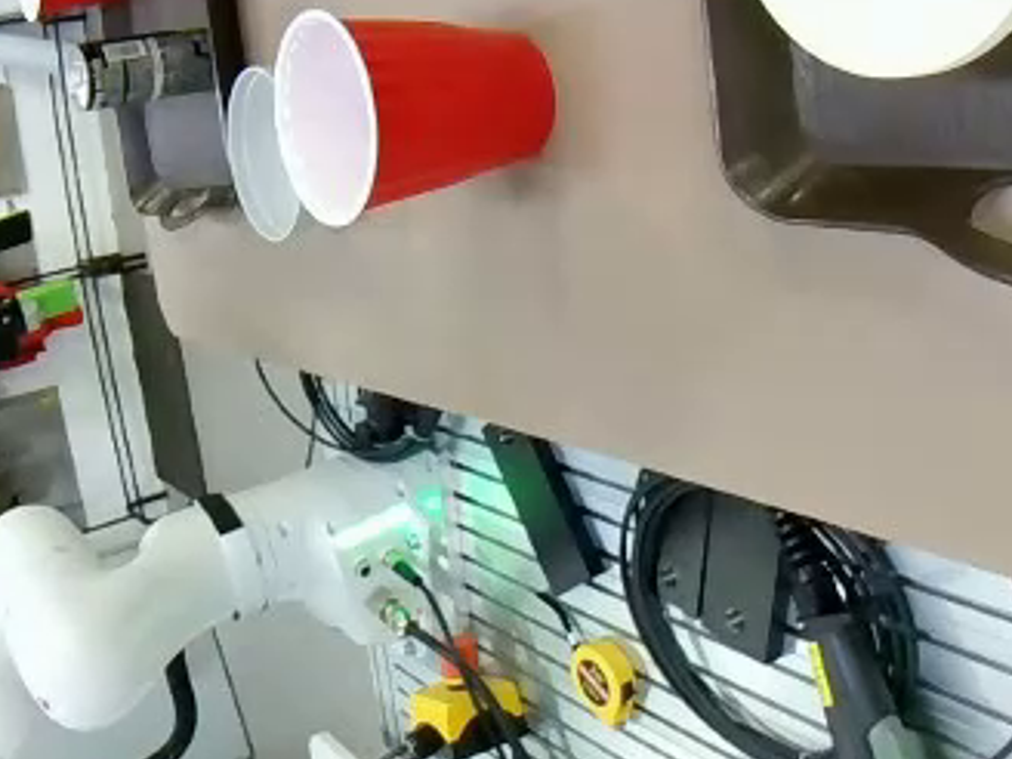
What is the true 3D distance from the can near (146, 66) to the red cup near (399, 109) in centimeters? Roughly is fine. The distance separating the can near (146, 66) and the red cup near (399, 109) is roughly 53 cm.
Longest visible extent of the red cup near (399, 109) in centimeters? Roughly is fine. The length of the red cup near (399, 109) is about 13 cm.
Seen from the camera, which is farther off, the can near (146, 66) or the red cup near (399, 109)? Comparing how far the can near (146, 66) and the red cup near (399, 109) are from the camera, the farther is the can.
